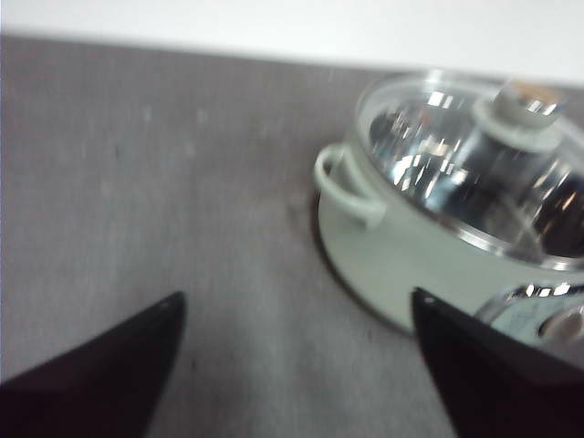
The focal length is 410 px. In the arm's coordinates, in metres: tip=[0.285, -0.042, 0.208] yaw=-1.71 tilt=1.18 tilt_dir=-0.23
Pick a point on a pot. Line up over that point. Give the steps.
Pot: pixel (383, 265)
Going straight down, the gripper lands: below the image
Error right in the image ≈ 0.088 m
Error up in the image ≈ 0.125 m
Image right, in the arm's axes = (cos(yaw), sin(yaw)) = (cos(-1.71), sin(-1.71)) = (-0.139, -0.990)
Image up, in the arm's axes = (-sin(yaw), cos(yaw)) = (0.990, -0.139)
Move = error right * image right + error up * image up = 0.088 * (-0.139, -0.990) + 0.125 * (0.990, -0.139) = (0.112, -0.104) m
Target = tip + move = (0.285, -0.042) + (0.112, -0.104) = (0.397, -0.146) m
Length of the move = sqrt(0.112^2 + (-0.104)^2) = 0.153 m
Already lined up (within 0.02 m)? 0.153 >= 0.02, so no
